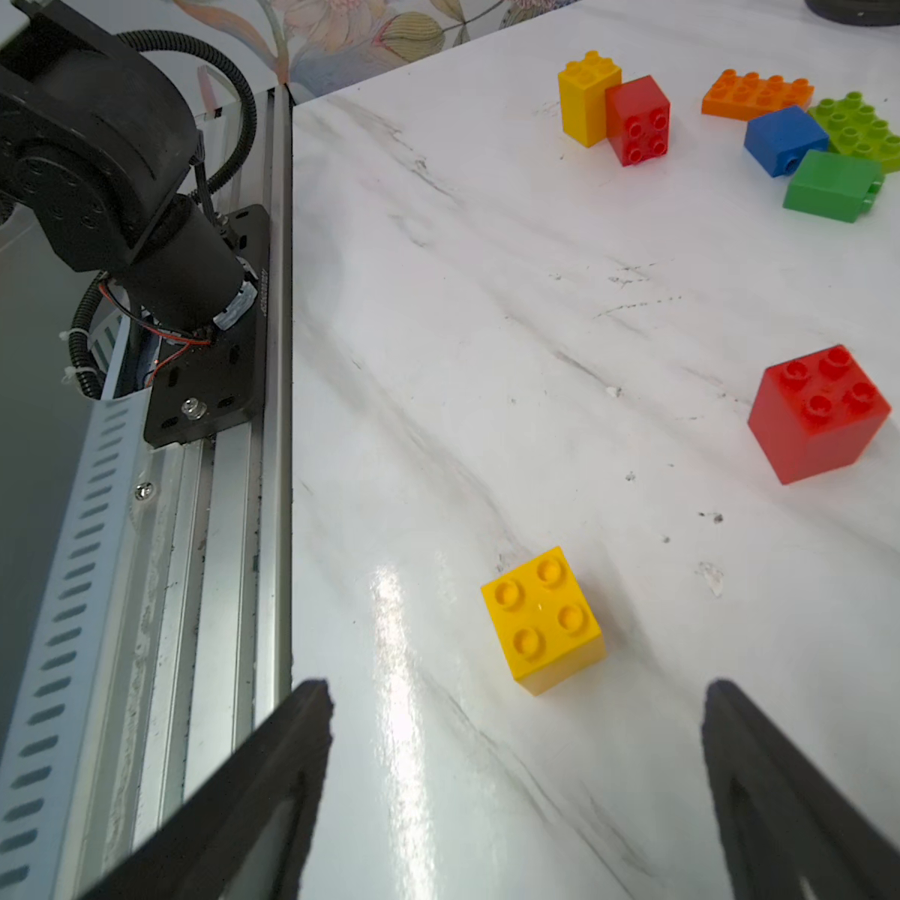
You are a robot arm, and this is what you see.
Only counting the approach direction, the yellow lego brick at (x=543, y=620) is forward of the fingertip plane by 6 cm.
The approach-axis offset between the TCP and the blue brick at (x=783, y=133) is 28 cm.
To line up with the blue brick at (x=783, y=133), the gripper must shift right.
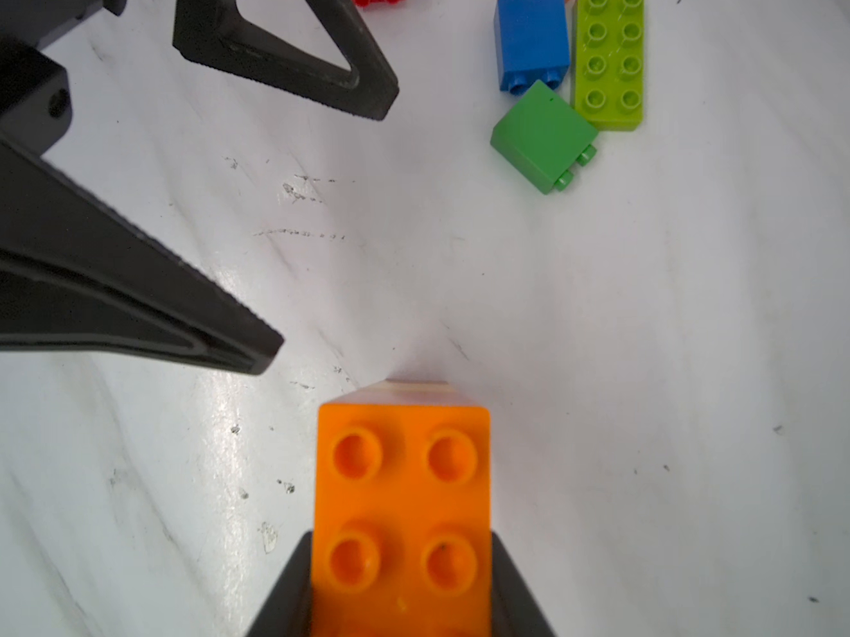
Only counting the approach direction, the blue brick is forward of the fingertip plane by 18 cm.
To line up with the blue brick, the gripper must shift right.
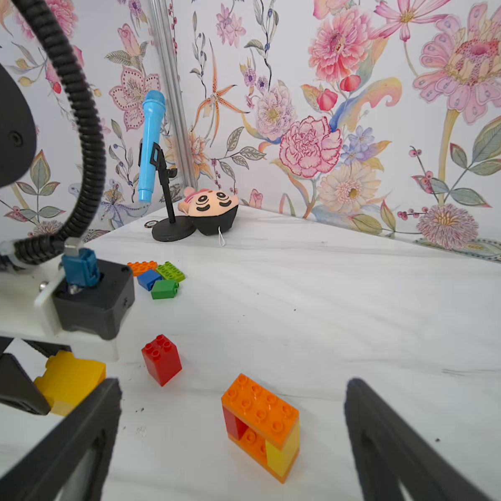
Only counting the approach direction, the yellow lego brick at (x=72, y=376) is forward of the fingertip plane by 8 cm.
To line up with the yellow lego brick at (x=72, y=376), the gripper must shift left.
